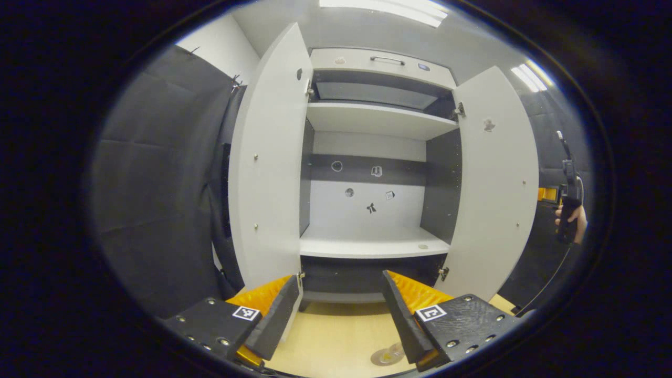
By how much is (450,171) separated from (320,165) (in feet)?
1.670

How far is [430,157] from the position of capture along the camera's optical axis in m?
0.633

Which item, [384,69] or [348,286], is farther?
[348,286]

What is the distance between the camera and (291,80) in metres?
0.259

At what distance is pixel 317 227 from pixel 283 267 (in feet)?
1.199

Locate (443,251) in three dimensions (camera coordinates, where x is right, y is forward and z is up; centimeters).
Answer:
(34.5, 43.0, -21.7)

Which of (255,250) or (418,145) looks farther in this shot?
(418,145)

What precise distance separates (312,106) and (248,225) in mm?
418

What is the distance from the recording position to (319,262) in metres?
0.689

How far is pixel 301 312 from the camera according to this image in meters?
0.461

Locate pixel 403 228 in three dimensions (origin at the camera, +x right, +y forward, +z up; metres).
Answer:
(0.297, 0.681, -0.181)

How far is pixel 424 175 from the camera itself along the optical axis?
675 mm

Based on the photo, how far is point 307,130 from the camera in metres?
0.524

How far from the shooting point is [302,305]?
50.1 cm

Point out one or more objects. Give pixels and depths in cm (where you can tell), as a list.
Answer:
- bottle [387, 356]
- cabinet [375, 121]: 52.3 cm

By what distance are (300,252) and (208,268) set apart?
78.7 centimetres

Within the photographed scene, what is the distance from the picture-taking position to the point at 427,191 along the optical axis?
2.155ft

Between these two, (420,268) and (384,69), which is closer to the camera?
(384,69)
